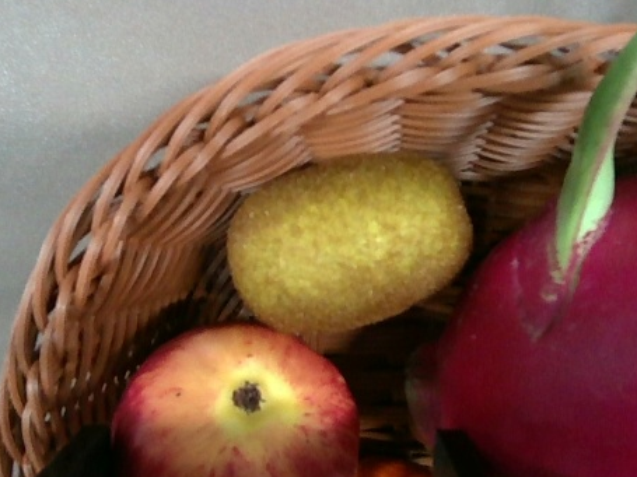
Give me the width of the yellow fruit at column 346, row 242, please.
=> 4.4 cm
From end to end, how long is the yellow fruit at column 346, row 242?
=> 6.3 cm
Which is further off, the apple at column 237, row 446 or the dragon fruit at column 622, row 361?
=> the apple
